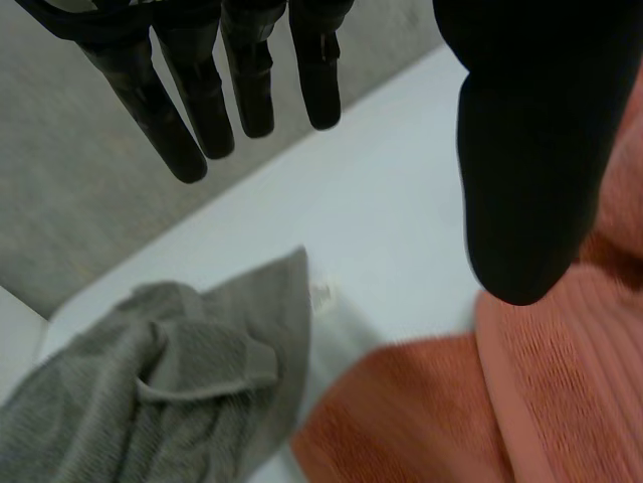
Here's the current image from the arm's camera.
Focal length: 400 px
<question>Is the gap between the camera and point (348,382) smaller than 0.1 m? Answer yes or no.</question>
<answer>No.</answer>
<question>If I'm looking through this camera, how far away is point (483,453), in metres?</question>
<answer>0.191 m.</answer>
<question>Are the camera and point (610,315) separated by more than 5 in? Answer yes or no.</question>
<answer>Yes.</answer>
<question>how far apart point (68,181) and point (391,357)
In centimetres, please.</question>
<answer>54.2 cm.</answer>
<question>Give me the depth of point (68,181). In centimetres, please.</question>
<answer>56.3 cm.</answer>
